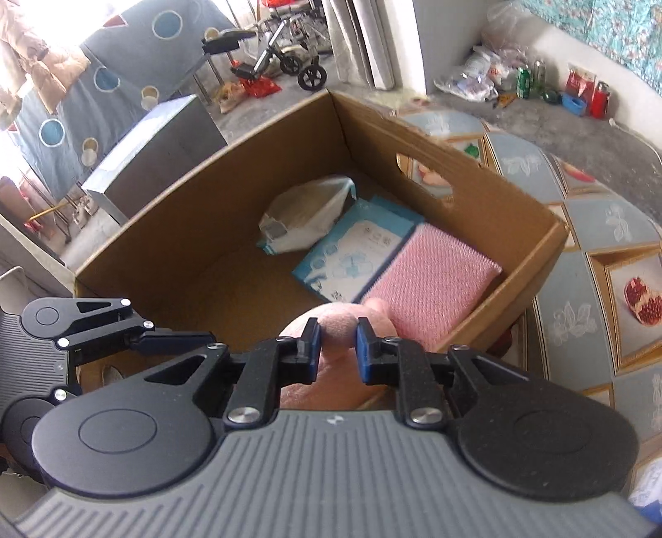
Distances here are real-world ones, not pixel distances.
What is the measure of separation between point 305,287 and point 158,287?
0.199 meters

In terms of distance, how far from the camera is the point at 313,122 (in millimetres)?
367

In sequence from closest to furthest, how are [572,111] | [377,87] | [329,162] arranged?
[329,162] → [572,111] → [377,87]

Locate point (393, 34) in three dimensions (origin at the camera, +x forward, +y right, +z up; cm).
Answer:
(123.6, 28.4, 107.1)

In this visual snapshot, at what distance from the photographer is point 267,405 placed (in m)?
0.061

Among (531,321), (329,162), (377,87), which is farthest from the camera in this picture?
(377,87)

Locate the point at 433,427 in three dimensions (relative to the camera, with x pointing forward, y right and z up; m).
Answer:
(0.054, 0.020, -0.036)

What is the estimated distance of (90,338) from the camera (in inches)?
6.01

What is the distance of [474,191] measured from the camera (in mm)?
241

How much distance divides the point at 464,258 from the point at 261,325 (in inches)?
8.52

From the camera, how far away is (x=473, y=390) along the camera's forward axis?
6.7cm

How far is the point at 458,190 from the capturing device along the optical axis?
261 mm

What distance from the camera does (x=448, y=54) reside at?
50.25 inches

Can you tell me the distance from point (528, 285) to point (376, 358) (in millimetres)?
129

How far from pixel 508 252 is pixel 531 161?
21.9 centimetres

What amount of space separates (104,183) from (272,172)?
1.014 meters

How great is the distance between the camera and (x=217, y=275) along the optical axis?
0.375 meters

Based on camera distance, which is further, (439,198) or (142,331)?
(439,198)

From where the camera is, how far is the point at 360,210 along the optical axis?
351mm

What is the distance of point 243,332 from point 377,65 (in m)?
1.539

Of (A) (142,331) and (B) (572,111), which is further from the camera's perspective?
(B) (572,111)

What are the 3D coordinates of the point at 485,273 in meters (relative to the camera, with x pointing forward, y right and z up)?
(0.248, 0.131, -0.019)
